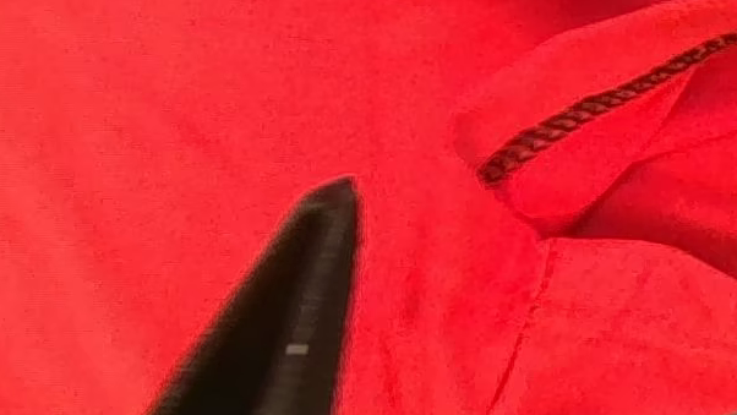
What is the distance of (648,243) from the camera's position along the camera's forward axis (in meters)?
0.158

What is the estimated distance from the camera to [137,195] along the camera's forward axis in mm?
181

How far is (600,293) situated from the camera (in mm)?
161

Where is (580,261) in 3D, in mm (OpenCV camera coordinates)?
(45, 11, 160)

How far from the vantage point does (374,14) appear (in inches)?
6.33

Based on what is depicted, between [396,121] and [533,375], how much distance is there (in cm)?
6.1

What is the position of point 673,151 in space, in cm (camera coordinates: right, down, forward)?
(6.4, -1.2, 15.8)

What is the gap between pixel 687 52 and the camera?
143 mm

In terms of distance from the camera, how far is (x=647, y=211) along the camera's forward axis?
16.0 cm

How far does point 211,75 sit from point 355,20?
3.3cm

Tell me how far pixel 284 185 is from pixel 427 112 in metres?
0.035

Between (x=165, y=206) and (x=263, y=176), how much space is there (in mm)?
23

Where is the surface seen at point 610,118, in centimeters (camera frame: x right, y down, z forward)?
(4.8, -1.8, 15.2)

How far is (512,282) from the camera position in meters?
0.163

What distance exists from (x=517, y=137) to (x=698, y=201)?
1.65 inches

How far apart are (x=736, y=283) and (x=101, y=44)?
0.141 meters

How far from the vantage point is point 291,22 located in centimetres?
16.5

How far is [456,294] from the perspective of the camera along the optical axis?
167 mm
